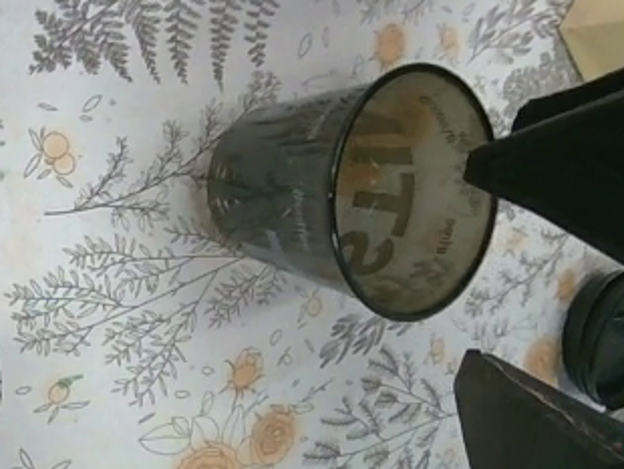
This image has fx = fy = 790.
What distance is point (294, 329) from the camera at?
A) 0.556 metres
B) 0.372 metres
B
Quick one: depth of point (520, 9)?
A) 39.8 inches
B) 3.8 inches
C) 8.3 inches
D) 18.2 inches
D
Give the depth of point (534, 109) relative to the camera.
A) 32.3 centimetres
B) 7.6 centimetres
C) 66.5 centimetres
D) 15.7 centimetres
A
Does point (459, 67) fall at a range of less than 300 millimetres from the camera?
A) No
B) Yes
A
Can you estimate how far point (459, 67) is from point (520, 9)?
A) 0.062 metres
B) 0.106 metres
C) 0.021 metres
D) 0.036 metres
A
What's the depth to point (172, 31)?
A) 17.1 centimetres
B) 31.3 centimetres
B
